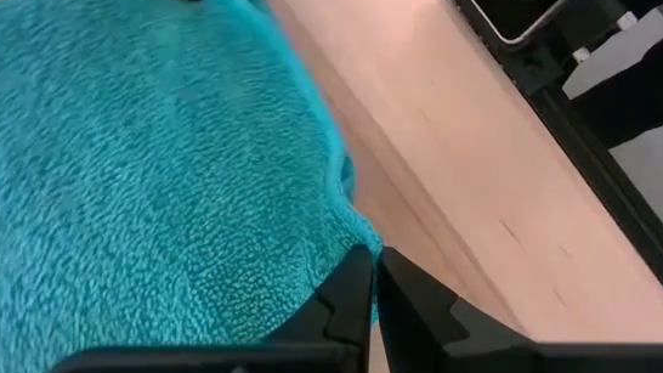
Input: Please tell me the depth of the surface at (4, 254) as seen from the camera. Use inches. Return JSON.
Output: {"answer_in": 4}
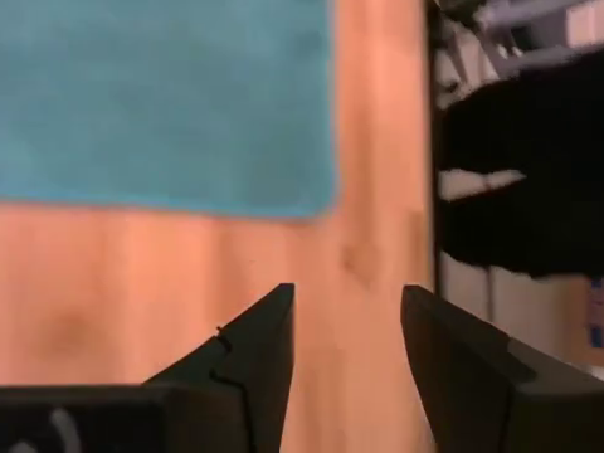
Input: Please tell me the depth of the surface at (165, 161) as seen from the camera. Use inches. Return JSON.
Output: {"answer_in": 8}
